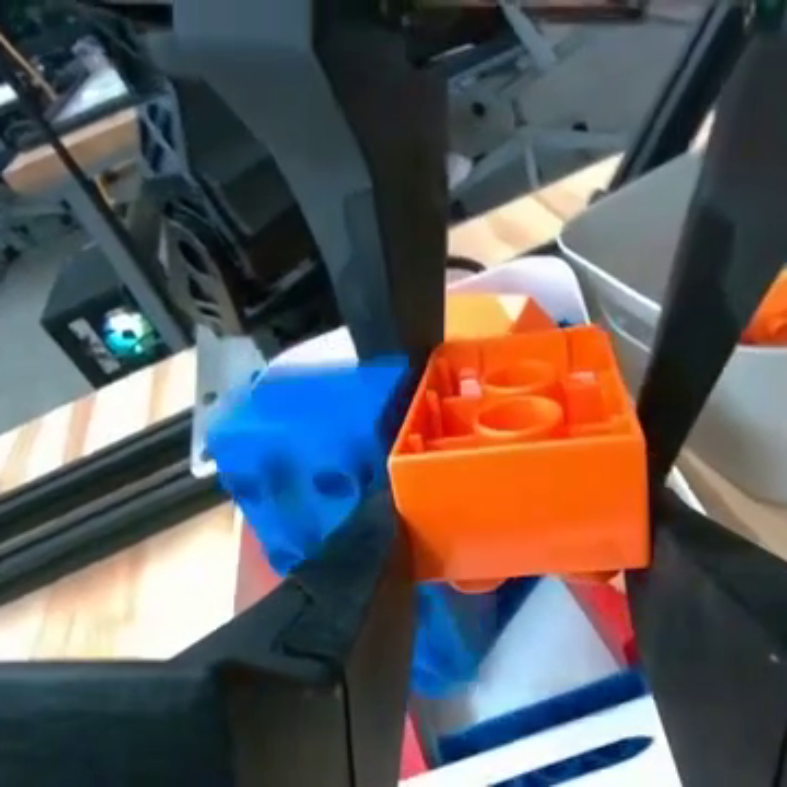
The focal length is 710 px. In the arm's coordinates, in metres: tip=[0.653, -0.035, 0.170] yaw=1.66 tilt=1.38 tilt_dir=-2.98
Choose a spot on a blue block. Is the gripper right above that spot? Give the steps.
Blue block: pixel (300, 447)
Going straight down, the gripper lands at: (515, 524)
Gap right in the image ≈ -0.028 m
Gap up in the image ≈ 0.006 m
Image right, in the arm's axes = (cos(yaw), sin(yaw)) = (cos(1.66), sin(1.66)) = (-0.089, 0.996)
Image up, in the arm's axes = (-sin(yaw), cos(yaw)) = (-0.996, -0.089)
Move = gap right * image right + gap up * image up = -0.028 * (-0.089, 0.996) + 0.006 * (-0.996, -0.089) = (-0.003, -0.028) m
Target = tip + move = (0.653, -0.035) + (-0.003, -0.028) = (0.650, -0.063) m
Distance to move = sqrt((-0.003)^2 + (-0.028)^2) = 0.028 m
Lined up (within 0.02 m)? 0.028 >= 0.02, so no
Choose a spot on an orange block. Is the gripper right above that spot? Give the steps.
Orange block: pixel (523, 447)
Going straight down, the gripper lands at: (515, 524)
Gap right in the image ≈ 0.007 m
Gap up in the image ≈ -0.011 m, ignoring height (the point only appears above the landing spot because of the viewpoint)
Image right, in the arm's axes = (cos(yaw), sin(yaw)) = (cos(1.66), sin(1.66)) = (-0.089, 0.996)
Image up, in the arm's axes = (-sin(yaw), cos(yaw)) = (-0.996, -0.089)
Move = gap right * image right + gap up * image up = 0.007 * (-0.089, 0.996) + (-0.011) * (-0.996, -0.089) = (0.010, 0.008) m
Target = tip + move = (0.653, -0.035) + (0.010, 0.008) = (0.663, -0.027) m
Distance to move = sqrt(0.010^2 + 0.008^2) = 0.013 m
Lined up (within 0.02 m)? 0.013 < 0.02, so yes
